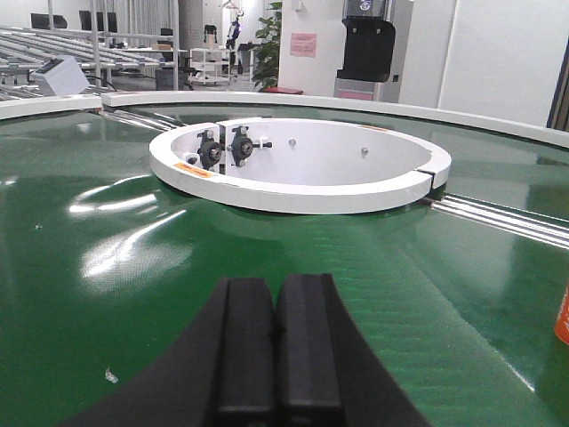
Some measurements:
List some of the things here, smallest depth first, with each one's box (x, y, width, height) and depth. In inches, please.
- orange object: [555, 284, 14, 60]; 16.1 in
- orange object: [174, 162, 40, 16]; 26.8 in
- black metal valve: [197, 131, 26, 39]; 39.5 in
- black metal valve: [230, 126, 24, 41]; 42.8 in
- white ring-shaped structure: [149, 118, 302, 96]; 46.9 in
- white box: [30, 55, 59, 41]; 64.3 in

